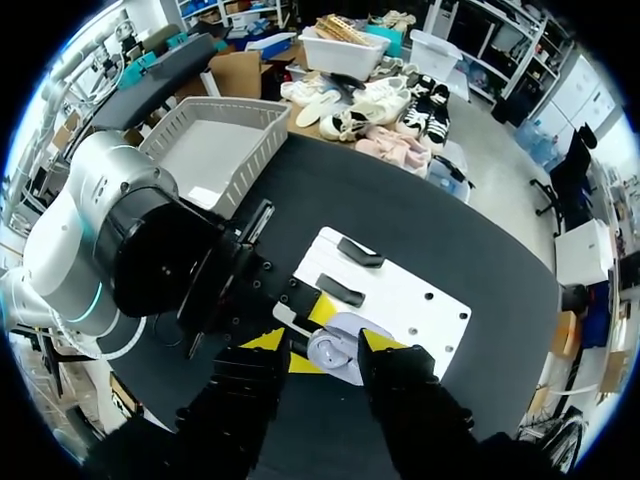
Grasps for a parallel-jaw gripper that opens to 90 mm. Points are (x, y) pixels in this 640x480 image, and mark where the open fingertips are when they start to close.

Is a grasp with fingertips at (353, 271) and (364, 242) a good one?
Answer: Yes

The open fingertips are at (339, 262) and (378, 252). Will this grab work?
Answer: No

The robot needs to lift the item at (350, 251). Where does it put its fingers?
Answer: [[352, 268], [364, 244]]

